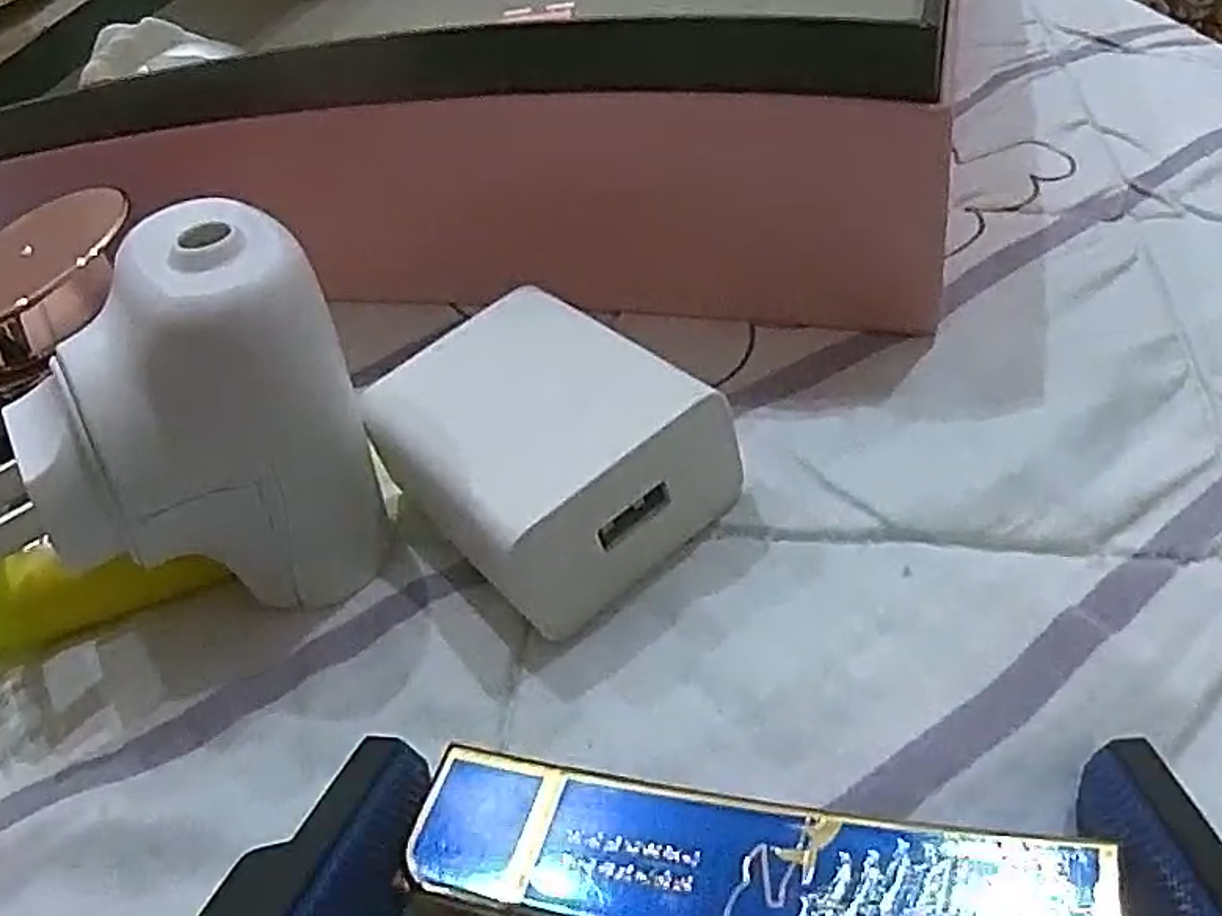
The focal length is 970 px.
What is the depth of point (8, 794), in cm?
11.2
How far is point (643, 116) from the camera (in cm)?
14.9
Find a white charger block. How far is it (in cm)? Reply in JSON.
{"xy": [545, 439], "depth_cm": 12.9}
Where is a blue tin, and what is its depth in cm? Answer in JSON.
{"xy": [780, 907], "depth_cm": 8.9}
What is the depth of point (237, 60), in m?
0.153
